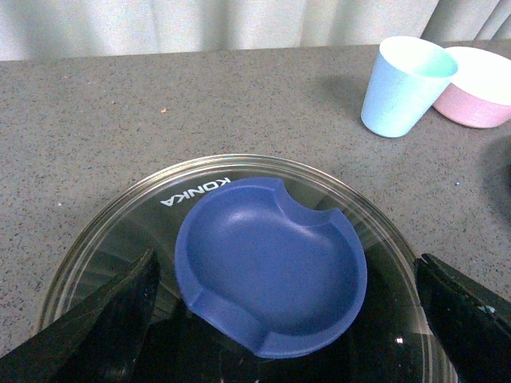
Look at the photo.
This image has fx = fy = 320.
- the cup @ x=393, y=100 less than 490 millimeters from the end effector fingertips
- Yes.
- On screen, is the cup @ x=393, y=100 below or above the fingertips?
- The cup @ x=393, y=100 appears above the fingertips in the 2D image.
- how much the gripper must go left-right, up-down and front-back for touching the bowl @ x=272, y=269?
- Left by 3 millimeters, down by 2 millimeters, back by 1 millimeter.
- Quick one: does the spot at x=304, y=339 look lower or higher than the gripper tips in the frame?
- The spot at x=304, y=339 is lower in the frame.
